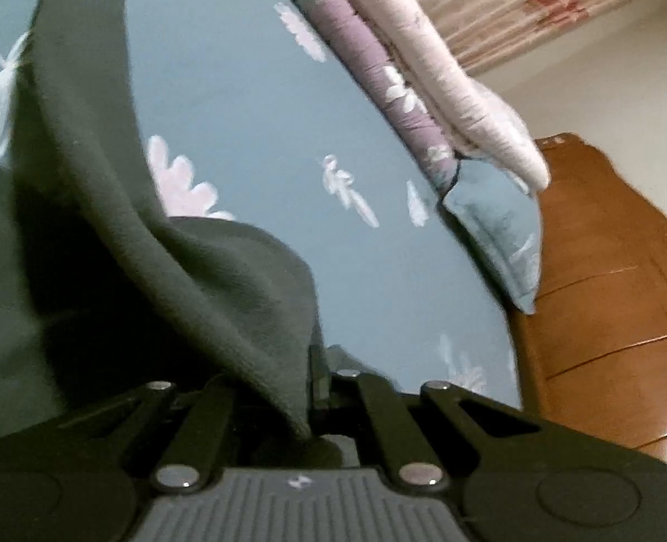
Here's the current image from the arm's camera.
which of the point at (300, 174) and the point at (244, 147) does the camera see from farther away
The point at (300, 174)
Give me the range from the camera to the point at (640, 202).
Roughly 110.1 centimeters
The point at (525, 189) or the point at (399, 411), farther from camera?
The point at (525, 189)
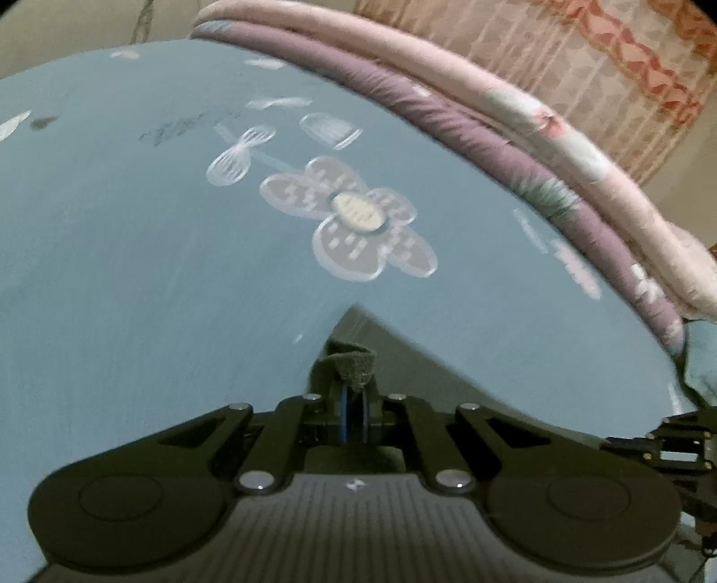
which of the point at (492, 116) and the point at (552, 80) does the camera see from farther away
The point at (552, 80)
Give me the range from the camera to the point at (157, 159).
Roughly 24.4 centimeters
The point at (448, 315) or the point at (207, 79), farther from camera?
The point at (207, 79)
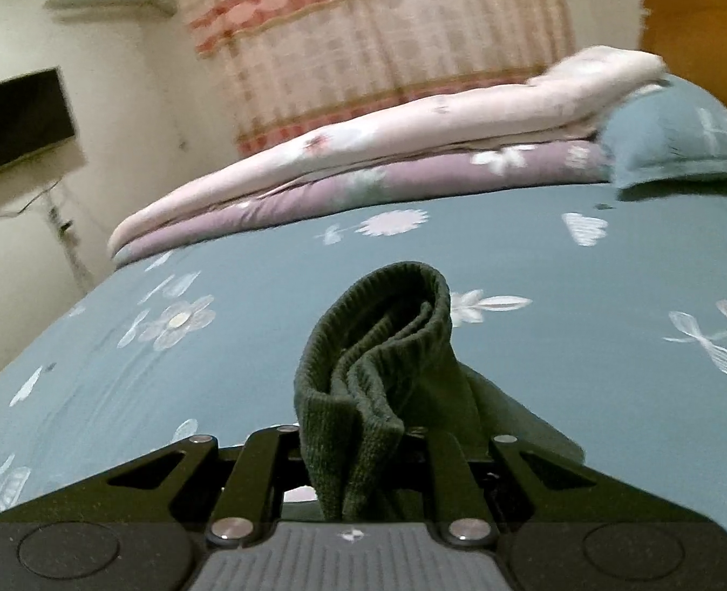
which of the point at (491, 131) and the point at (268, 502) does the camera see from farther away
The point at (491, 131)
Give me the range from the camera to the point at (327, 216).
Roughly 102.2 centimeters
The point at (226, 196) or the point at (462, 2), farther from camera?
The point at (462, 2)
